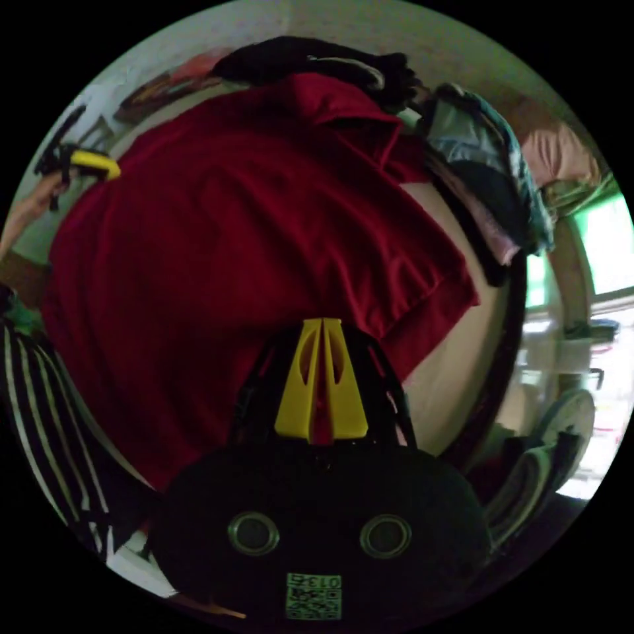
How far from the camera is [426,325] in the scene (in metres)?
0.182

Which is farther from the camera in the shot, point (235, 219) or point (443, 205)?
point (443, 205)

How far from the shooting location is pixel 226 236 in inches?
6.27

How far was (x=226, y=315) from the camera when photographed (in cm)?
15.5

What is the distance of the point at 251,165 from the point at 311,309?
0.608 feet

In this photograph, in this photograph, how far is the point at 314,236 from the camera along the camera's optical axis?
173 millimetres

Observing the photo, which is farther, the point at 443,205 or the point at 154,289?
the point at 443,205

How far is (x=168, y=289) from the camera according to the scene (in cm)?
14.6

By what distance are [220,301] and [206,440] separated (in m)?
0.135

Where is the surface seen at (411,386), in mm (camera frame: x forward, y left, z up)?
(186, -102, -71)

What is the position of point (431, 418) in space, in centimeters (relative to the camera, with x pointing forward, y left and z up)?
(19.2, -14.2, -12.1)

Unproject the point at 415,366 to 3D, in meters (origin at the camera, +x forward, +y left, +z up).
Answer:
(0.184, -0.105, -0.049)

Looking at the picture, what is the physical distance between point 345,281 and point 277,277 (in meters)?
0.063

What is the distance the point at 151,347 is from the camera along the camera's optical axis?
138 mm

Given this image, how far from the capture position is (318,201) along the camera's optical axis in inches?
6.89

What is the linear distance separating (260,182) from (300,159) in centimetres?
6.0

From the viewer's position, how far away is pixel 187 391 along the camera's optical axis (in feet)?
0.471

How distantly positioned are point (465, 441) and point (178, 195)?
1.642 ft

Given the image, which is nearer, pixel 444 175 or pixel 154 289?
pixel 154 289

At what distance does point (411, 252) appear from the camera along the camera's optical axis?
181mm

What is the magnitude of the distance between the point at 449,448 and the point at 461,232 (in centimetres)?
33.8
